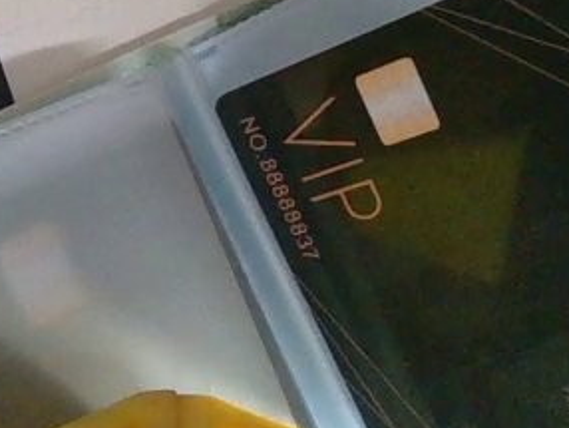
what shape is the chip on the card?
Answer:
it's a square with rounded corners.
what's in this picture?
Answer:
a dark vip card with a gold chip sits in a clear plastic sleeve, with something yellow at the bottom edge.
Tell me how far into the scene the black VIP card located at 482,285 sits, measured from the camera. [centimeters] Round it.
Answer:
12 cm
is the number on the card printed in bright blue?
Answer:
no, it's a copper orange colour
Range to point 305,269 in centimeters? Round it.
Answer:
12 cm
